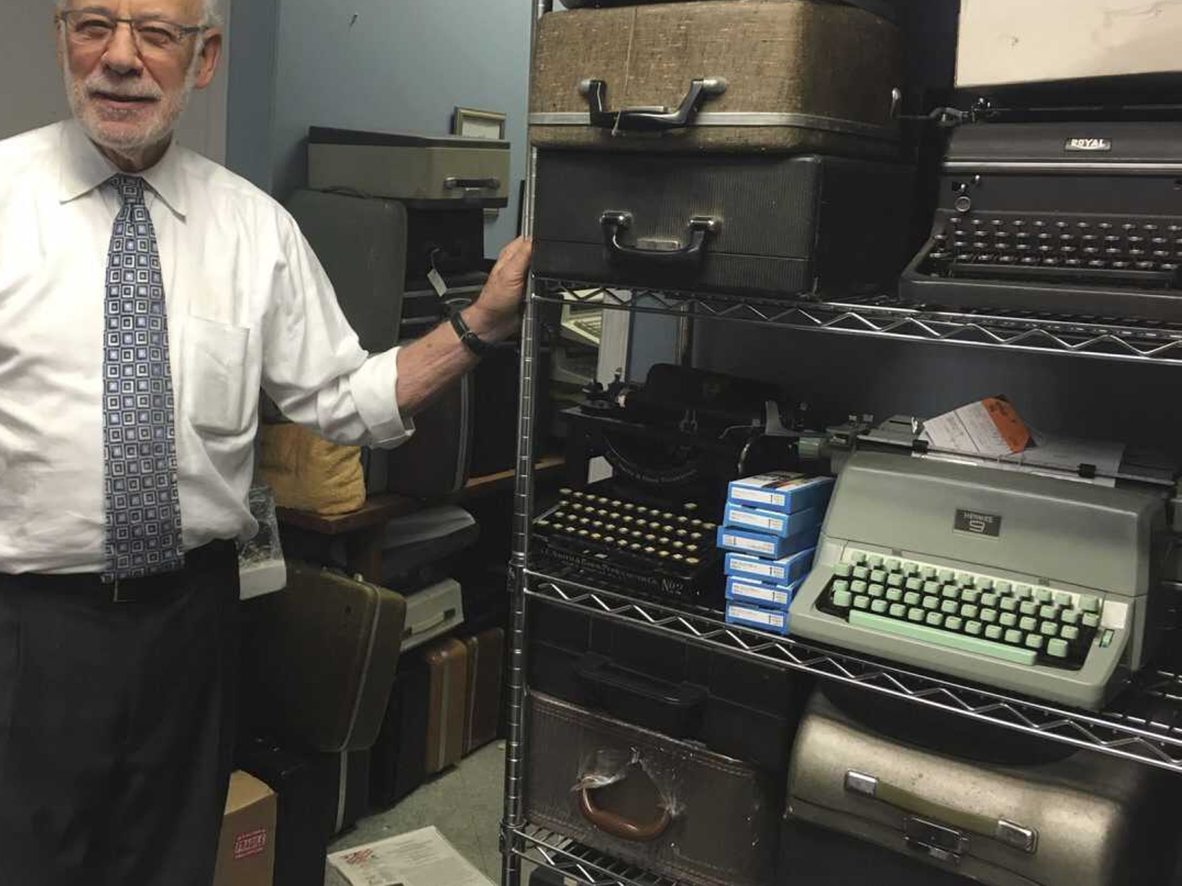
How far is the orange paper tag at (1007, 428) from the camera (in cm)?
159.1
